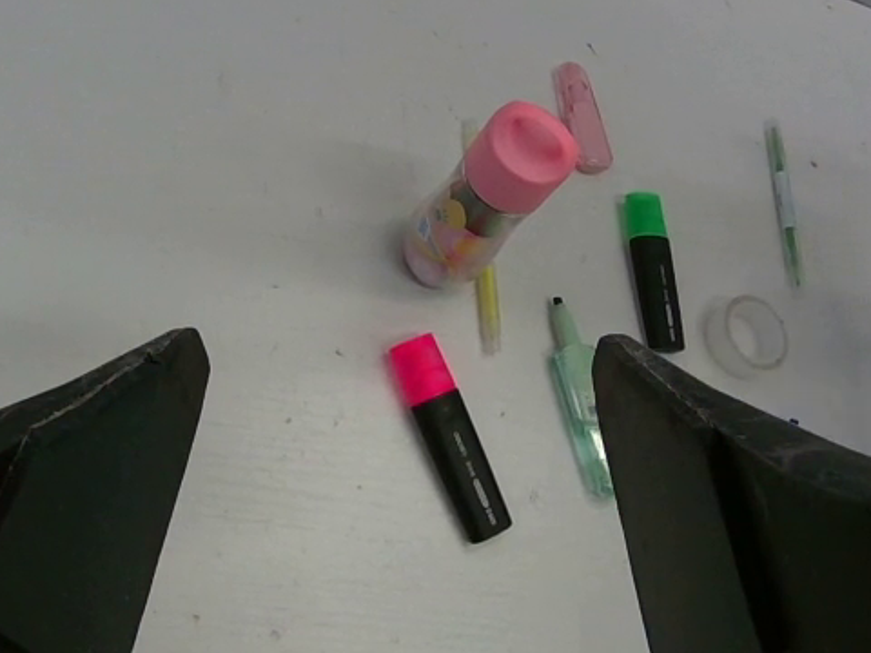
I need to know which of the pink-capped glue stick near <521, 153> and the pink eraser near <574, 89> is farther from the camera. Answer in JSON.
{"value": "pink eraser"}
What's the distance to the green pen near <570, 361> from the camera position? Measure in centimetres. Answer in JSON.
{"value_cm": 39.9}
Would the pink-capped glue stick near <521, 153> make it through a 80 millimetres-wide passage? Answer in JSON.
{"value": true}
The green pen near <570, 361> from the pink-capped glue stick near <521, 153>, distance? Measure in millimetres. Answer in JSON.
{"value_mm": 149}
